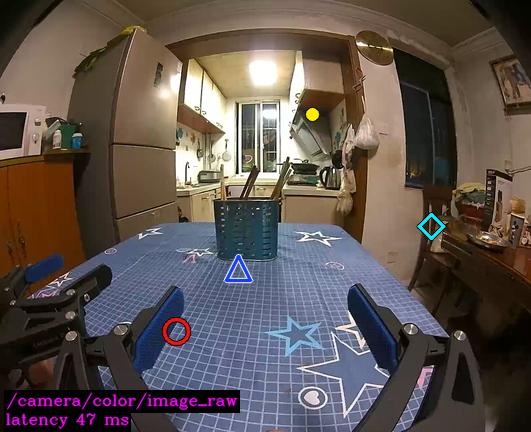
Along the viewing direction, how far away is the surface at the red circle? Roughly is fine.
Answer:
23 cm
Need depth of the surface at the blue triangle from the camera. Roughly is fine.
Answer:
43 cm
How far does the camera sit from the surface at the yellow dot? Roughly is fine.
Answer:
202 cm
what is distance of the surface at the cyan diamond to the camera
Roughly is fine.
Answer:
127 cm
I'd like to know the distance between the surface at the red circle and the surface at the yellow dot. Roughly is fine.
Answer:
237 cm
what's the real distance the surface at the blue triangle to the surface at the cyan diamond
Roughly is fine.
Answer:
167 cm
